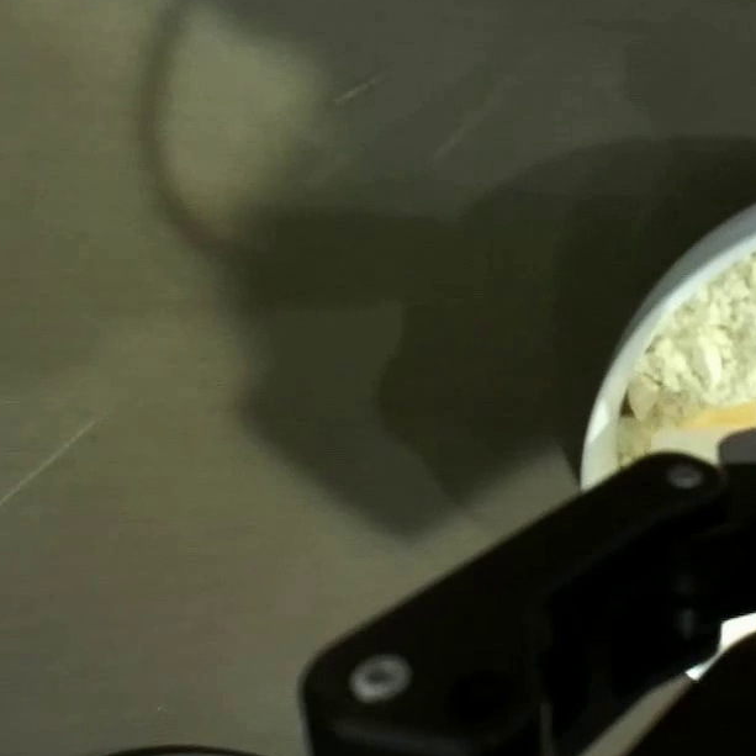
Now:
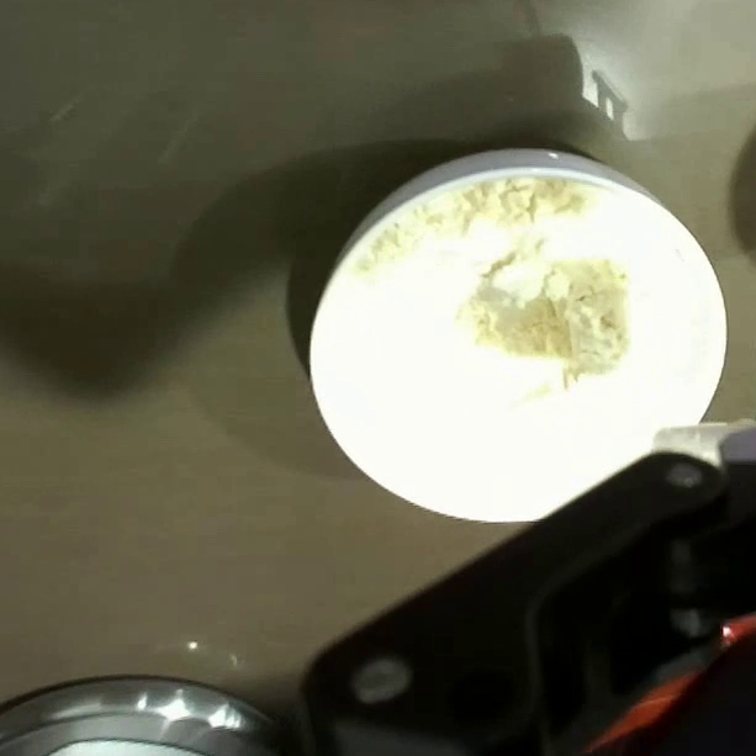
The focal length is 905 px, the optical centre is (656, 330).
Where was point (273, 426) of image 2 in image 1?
[501, 497]
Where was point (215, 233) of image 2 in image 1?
[488, 230]
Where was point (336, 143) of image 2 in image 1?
[673, 130]
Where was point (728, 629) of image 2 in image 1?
moved
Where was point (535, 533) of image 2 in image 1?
on the gripper
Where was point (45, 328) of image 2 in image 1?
[260, 316]
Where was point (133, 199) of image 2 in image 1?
[399, 166]
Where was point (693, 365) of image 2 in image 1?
out of view
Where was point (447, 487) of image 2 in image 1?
hidden
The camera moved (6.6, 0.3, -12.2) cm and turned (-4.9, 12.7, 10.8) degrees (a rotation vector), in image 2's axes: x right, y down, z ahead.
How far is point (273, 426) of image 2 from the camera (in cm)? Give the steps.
Same point in image 1: (501, 497)
Lens distortion: small
Without the rotation = (501, 497) rotated by (4.9, -12.7, -10.8) degrees = (317, 473)
Parallax in y = 473 - 426 = 47 px
Pixels from centre = 473 - 330 = 143 px
Depth = (focal length · move down - pixels from centre · move ahead) / parallax = (905 · 0.3 - 143 · (-12.2)) / 47 = (271.5 - (-1744.6)) / 47 = 2016.1 / 47 = 42.9 cm
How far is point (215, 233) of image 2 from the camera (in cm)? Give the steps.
Same point in image 1: (488, 230)
Lens distortion: small
Without the rotation = (488, 230) rotated by (4.9, -12.7, -10.8) degrees = (240, 197)
Parallax in y = 197 - 233 = -36 px
Pixels from centre = 197 - 330 = -133 px
Depth = (focal length · move down - pixels from centre · move ahead) / parallax = (905 · 0.3 - (-133) · (-12.2)) / (-36) = (271.5 - 1622.6) / (-36) = -1351.1 / (-36) = 37.5 cm
